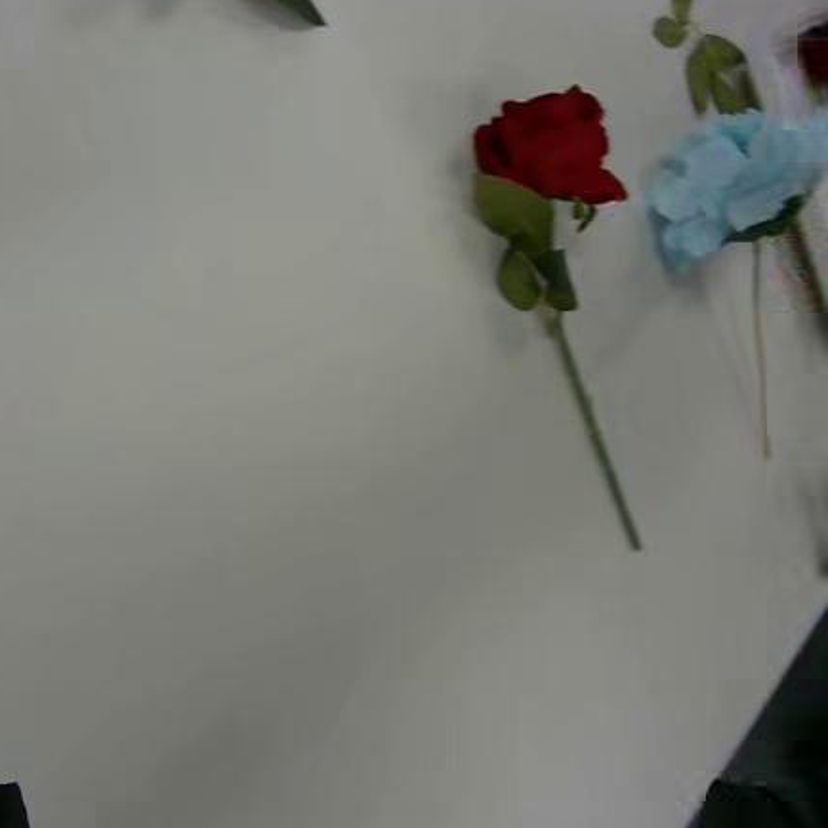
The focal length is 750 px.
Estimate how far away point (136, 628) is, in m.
0.317
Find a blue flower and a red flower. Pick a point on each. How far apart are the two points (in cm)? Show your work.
Blue flower: pixel (722, 178), depth ≈ 55.5 cm
Red flower: pixel (556, 144), depth ≈ 43.7 cm
Difference across the image ≈ 15.6 cm
Depth difference = 55.5 - 43.7 = 11.8 cm
Distance = sqrt(difference across the image^2 + depth difference^2) = sqrt(15.6^2 + 11.8^2) = 19.6 cm
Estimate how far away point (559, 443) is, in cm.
49.3
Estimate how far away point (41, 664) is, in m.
0.293
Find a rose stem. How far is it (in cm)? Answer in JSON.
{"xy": [556, 327], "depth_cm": 50.1}
